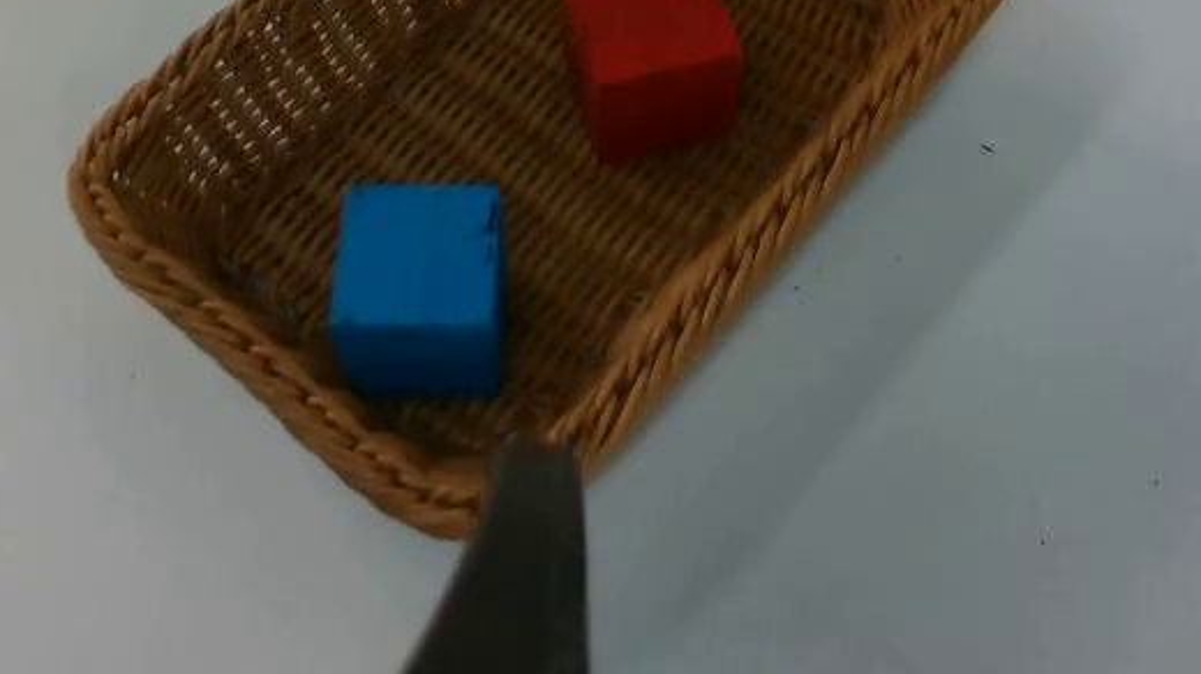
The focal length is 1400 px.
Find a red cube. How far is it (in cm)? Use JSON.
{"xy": [654, 40], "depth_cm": 45.8}
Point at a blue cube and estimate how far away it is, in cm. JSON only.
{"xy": [419, 275], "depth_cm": 41.8}
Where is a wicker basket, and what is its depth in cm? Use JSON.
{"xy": [393, 56], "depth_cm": 52.1}
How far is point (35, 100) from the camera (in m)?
0.540
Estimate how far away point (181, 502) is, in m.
0.450
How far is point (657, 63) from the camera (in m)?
0.454
